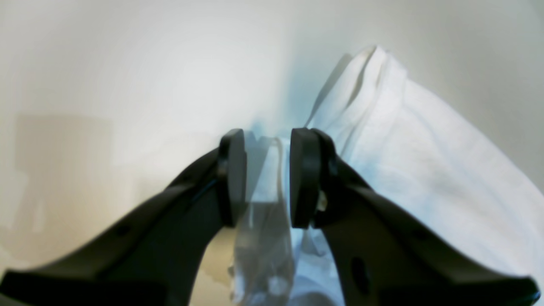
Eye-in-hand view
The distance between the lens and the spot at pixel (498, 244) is 16.8 cm.
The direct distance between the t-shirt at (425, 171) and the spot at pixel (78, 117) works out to 21.9 cm.
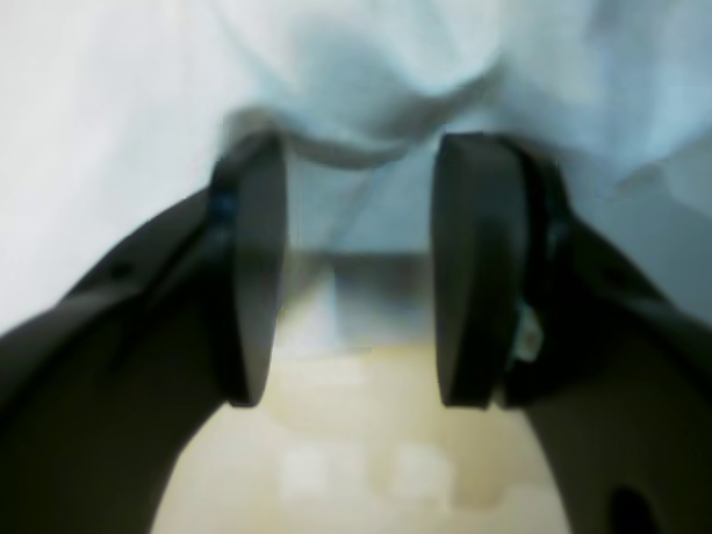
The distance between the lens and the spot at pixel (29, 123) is 14.0 cm.
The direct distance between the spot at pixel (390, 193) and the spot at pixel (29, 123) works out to 8.2 cm.
